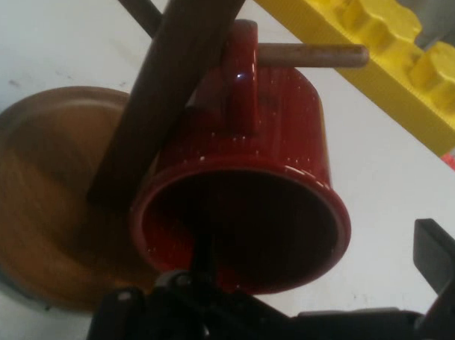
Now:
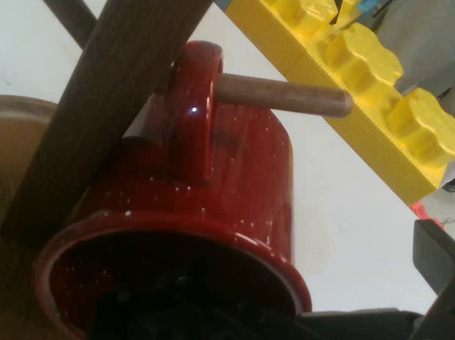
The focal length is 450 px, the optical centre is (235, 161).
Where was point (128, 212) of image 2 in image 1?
[202, 158]
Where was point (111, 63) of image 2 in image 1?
[177, 44]
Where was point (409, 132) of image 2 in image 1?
[433, 86]
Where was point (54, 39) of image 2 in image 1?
[99, 34]
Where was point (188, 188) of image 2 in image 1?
[243, 137]
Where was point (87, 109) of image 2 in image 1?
[159, 84]
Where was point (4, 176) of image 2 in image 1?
[82, 153]
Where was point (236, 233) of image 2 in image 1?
[286, 166]
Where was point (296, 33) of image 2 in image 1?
[312, 2]
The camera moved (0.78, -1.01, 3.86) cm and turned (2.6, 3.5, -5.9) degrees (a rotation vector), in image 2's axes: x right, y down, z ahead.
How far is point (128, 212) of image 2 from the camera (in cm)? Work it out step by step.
In image 1: (202, 158)
Lens distortion: small
With the camera's turn undone = (202, 158) rotated by (-2.6, -3.5, 5.9) degrees = (174, 174)
Disparity in x = 174 - 128 = 46 px
Pixels from centre = 174 - 235 = -61 px
Depth = (focal length * move right - pixels from centre * move ahead) / disparity = (450 * 0.78 - (-61) * 3.86) / 46 = (351 - (-235.46)) / 46 = 586.46 / 46 = 12.7 cm
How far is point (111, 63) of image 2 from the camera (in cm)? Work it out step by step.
In image 1: (177, 44)
Lens distortion: small
With the camera's turn undone = (177, 44) rotated by (-2.6, -3.5, 5.9) degrees = (161, 58)
Disparity in x = 161 - 111 = 50 px
Pixels from centre = 161 - 235 = -74 px
Depth = (focal length * move right - pixels from centre * move ahead) / disparity = (450 * 0.78 - (-74) * 3.86) / 50 = (351 - (-285.64)) / 50 = 636.64 / 50 = 12.7 cm
